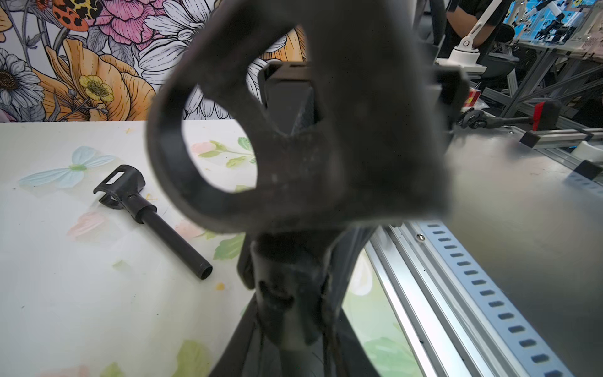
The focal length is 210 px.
Between pixel <424, 236> and pixel <177, 279>, the one lying at greater depth is pixel <424, 236>.
Measured in 3D, the distance from pixel <177, 279> to pixel <71, 98> is 57.7 centimetres.
In this image, the depth of pixel <45, 61> is roughly 45.8 centimetres.
Along the camera's viewing axis, pixel <59, 254> is 23.7 centimetres out.
Weighing pixel <71, 98> against pixel <106, 231> for camera distance, the nearer is pixel <106, 231>.
The camera sees pixel <212, 284> at a depth of 22.2 centimetres.
